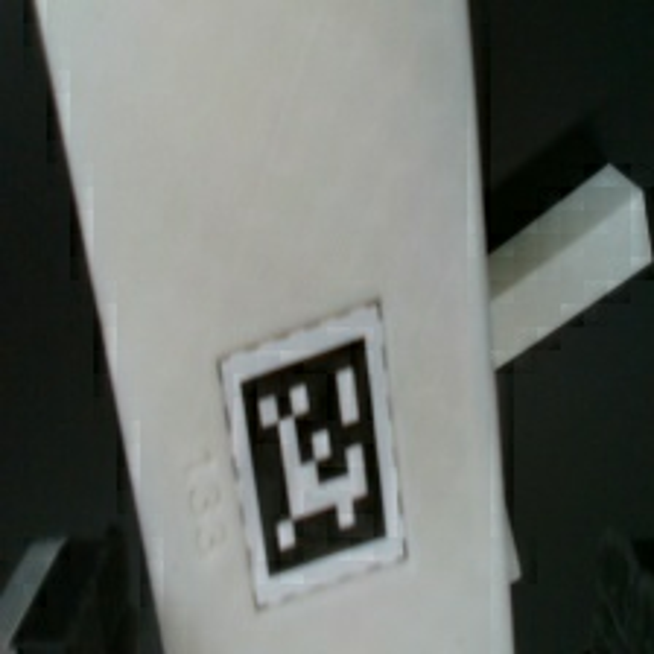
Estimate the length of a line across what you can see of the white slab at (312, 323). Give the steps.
True span ≈ 5.6 cm
Edges: (107, 339), (486, 311)
Span in pixels = sqrt((486 - 107)^2 + (339 - 311)^2) = 380 px
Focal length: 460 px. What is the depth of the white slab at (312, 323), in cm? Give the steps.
Distance from the camera = focal length * true span / span in pixels = 460 * 5.6 / 380 = 6.8 cm
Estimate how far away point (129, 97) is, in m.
0.063
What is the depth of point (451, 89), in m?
0.064
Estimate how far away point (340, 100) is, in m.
0.064
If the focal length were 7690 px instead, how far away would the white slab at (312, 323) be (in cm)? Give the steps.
Distance from the camera = focal length * true span / span in pixels = 7690 * 5.6 / 380 = 113.3 cm
